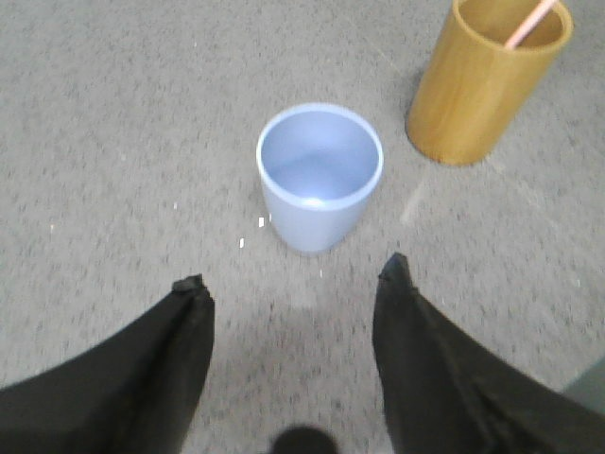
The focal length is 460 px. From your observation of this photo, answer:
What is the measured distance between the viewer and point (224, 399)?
312 millimetres

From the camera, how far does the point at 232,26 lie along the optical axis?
0.488 m

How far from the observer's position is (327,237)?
1.055ft

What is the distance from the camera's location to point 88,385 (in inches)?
2.73

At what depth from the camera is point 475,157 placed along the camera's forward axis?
40.1cm

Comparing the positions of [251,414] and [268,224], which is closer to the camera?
[251,414]

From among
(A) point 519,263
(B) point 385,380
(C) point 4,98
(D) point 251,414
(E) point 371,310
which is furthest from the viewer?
(C) point 4,98

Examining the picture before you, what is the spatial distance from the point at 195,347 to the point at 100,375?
30mm

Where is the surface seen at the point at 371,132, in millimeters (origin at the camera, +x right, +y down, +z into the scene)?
(43, -46, 292)

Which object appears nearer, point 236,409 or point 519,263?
point 236,409

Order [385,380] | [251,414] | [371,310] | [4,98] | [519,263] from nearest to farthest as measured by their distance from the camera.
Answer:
[385,380], [251,414], [371,310], [519,263], [4,98]

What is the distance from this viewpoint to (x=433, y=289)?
1.164 feet

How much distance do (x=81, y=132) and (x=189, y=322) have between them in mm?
371

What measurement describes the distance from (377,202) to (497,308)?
12.2cm

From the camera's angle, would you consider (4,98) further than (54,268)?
Yes

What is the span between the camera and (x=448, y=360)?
0.267 feet

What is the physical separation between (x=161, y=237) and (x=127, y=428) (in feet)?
1.018

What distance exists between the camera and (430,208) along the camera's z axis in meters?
0.390

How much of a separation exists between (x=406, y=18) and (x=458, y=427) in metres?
0.497

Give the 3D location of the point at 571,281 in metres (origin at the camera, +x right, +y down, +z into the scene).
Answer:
(0.208, 0.058, 0.363)

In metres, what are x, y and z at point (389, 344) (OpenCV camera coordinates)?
(0.021, 0.033, 0.112)

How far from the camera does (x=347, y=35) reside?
1.601 ft

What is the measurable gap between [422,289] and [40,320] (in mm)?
280
